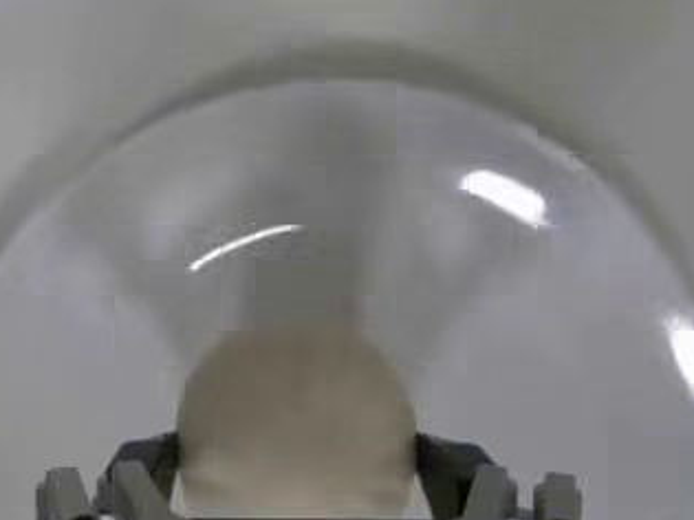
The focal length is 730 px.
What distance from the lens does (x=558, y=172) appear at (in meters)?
0.298

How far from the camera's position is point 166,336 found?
0.274 metres

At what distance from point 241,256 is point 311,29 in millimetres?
95

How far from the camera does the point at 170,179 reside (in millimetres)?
267

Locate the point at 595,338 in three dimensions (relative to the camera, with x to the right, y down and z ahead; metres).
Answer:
(0.100, 0.032, 0.310)

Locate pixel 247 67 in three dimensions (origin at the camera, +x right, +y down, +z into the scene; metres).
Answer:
(-0.040, -0.076, 0.289)

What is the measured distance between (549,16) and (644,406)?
0.166m

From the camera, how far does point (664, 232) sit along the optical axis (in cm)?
32.7

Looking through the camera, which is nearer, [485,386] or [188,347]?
[188,347]

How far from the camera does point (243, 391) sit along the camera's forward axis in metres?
0.226

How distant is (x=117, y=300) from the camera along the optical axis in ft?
0.875

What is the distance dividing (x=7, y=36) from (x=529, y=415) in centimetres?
25.6

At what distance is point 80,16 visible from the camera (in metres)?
0.275

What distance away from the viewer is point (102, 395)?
267 mm

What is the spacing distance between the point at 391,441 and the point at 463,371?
3.19 inches

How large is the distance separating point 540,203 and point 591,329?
56mm

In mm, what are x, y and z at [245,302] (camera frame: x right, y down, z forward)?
(-40, 17, 282)

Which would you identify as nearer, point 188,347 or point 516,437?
point 188,347

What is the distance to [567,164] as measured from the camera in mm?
298

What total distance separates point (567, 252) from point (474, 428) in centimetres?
8.0

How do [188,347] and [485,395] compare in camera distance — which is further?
[485,395]
